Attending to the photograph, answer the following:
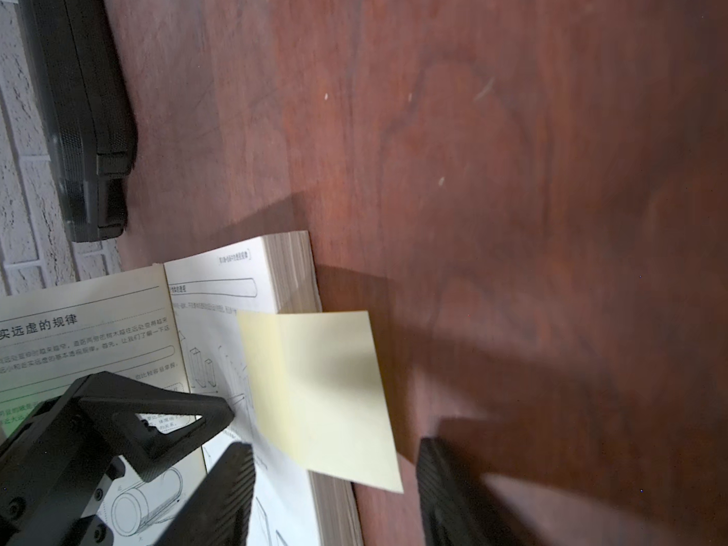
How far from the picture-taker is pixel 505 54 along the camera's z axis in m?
0.066

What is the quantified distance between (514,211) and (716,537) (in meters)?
0.057

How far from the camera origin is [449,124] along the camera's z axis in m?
0.077

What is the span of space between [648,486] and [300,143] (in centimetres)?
11.8

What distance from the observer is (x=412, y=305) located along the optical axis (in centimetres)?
9.5

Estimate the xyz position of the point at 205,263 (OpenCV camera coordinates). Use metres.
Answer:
(-0.082, -0.005, 0.173)

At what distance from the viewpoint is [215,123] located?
0.170 metres

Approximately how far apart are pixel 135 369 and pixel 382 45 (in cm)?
24.3

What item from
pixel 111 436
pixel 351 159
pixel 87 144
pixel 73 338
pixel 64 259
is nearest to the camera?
pixel 351 159

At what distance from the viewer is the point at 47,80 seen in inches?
10.49

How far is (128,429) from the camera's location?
18.2 centimetres

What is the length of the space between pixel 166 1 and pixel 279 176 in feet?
0.488

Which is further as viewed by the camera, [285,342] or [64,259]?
[64,259]

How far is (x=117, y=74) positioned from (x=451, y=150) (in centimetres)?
35.9

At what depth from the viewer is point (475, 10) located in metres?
0.068

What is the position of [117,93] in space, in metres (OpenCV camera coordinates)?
(-0.222, -0.150, 0.292)

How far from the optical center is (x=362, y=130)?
96 mm

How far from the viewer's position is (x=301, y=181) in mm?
122

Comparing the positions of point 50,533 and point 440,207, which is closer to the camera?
point 440,207

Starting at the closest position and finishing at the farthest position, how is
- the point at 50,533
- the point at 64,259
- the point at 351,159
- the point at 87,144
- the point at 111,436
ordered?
the point at 351,159
the point at 50,533
the point at 111,436
the point at 87,144
the point at 64,259

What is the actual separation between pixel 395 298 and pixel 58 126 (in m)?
0.327

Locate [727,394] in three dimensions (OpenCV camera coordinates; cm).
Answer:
(5.2, 1.6, 5.4)

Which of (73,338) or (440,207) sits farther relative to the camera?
(73,338)
